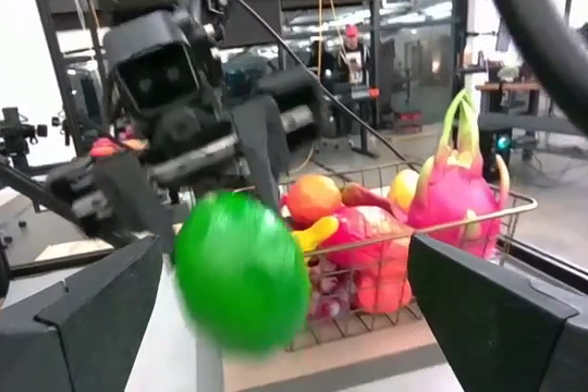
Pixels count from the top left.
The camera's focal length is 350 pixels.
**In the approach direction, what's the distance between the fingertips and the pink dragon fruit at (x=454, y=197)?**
22.1 cm.

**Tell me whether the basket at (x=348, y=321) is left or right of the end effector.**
Right.

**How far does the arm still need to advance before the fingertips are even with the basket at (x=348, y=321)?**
21.1 cm.

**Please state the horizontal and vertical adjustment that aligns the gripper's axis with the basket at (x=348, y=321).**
Right by 8.6 cm, then down by 20.9 cm.

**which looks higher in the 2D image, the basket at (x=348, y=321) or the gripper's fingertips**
The gripper's fingertips.

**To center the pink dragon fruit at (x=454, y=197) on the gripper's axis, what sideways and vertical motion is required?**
Right by 17.9 cm, then down by 6.9 cm.

